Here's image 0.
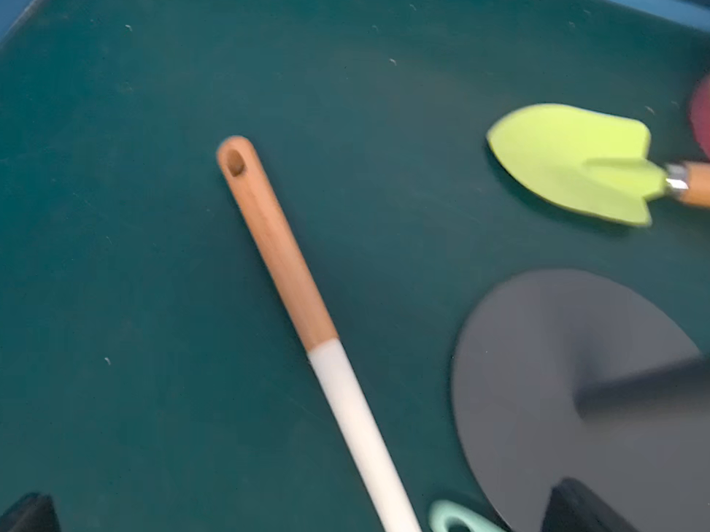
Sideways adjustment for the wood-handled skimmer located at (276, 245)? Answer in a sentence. Lining my fingers up with the wood-handled skimmer located at (276, 245) takes a sideways move of 1.1 centimeters to the left.
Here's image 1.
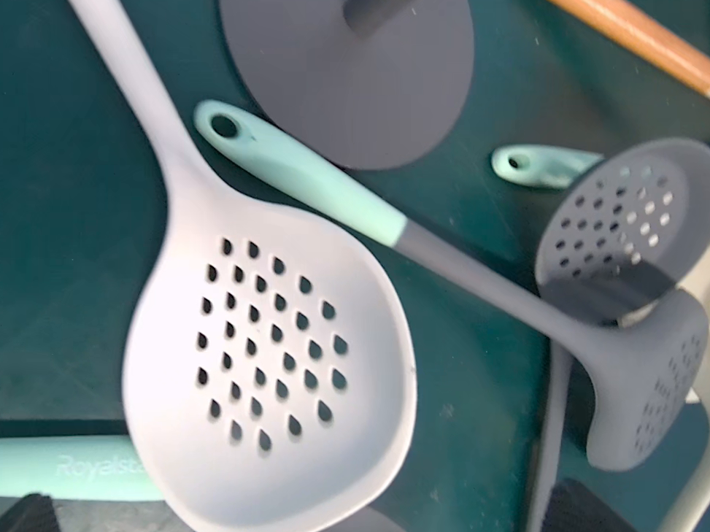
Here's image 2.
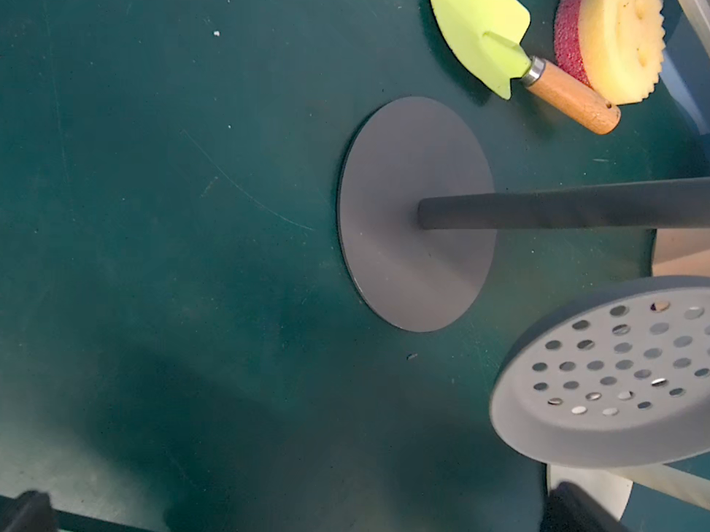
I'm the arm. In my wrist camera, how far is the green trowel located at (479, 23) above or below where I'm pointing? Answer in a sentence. In the end effector frame, the vertical misalignment between the approach axis and the green trowel located at (479, 23) is 4.9 centimeters up.
